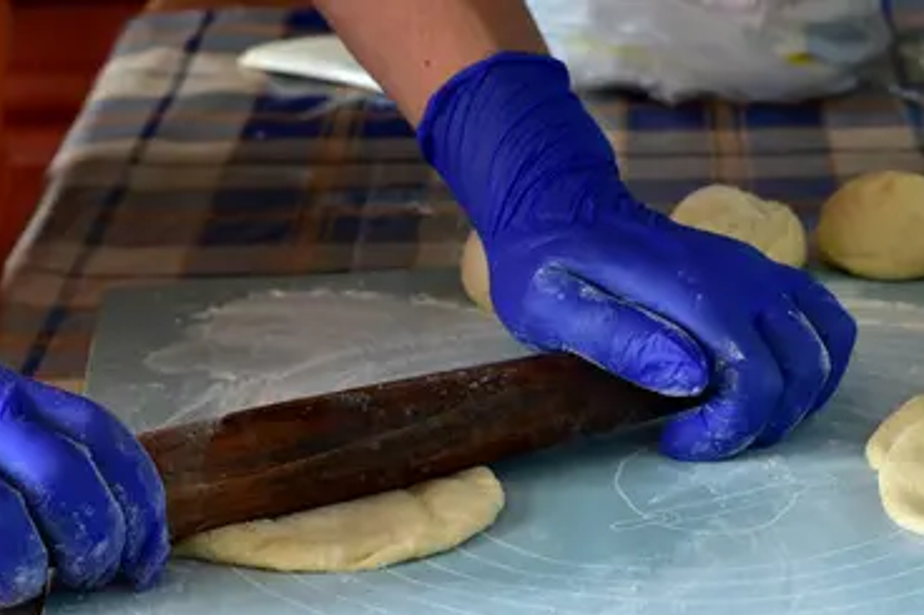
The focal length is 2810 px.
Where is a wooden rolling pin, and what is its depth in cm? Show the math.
Pixel: (387, 435)
Edge pixels: (166, 480), (699, 400)
Size in pixels = √((699 − 166)² + (480 − 400)²) = 539 px
True size ≈ 21.2 cm
Distance = focal length × true size ÷ size in pixels = 2810 × 21.2 ÷ 539 = 110.5 cm
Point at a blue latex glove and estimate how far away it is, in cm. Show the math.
Pixel: (626, 264)
Edge pixels: (435, 99), (807, 415)
Size in pixels = √((807 − 435)² + (415 − 99)²) = 488 px
True size ≈ 20.5 cm
Distance = focal length × true size ÷ size in pixels = 2810 × 20.5 ÷ 488 = 118.0 cm
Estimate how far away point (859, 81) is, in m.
1.593
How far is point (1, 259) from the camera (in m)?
1.390
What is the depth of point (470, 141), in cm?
125.2
